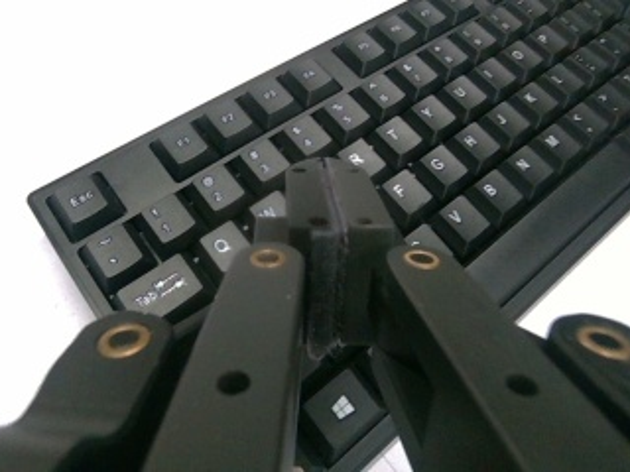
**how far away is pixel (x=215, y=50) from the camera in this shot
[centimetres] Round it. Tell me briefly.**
Pixel (x=215, y=50) is at a depth of 20 centimetres.

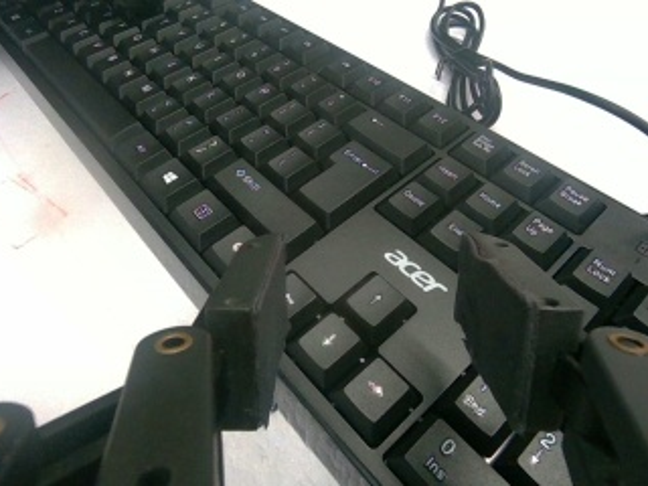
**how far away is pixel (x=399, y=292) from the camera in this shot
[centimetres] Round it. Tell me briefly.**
Pixel (x=399, y=292) is at a depth of 13 centimetres.

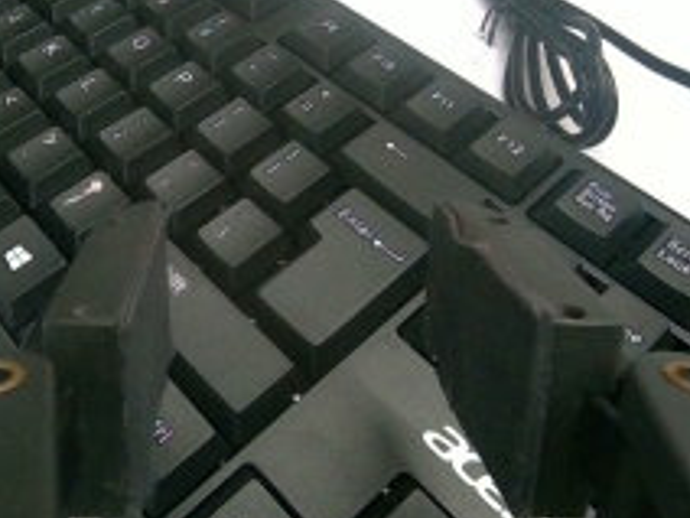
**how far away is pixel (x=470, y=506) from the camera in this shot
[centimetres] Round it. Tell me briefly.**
Pixel (x=470, y=506) is at a depth of 12 centimetres.

